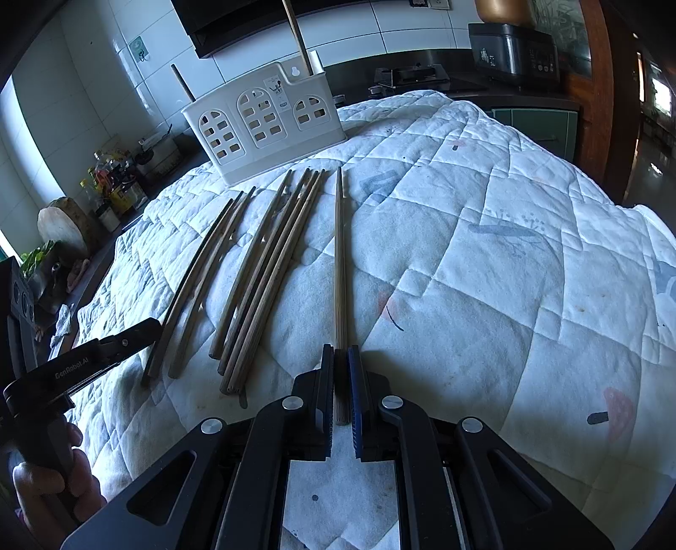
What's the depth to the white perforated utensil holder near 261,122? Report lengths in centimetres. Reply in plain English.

From where the picture was taken, the white perforated utensil holder near 261,122 is about 27.8 centimetres away.

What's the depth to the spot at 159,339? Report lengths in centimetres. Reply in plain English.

From where the picture was taken, the spot at 159,339 is about 17.0 centimetres away.

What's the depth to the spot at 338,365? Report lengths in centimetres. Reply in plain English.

From where the picture was taken, the spot at 338,365 is about 12.2 centimetres away.

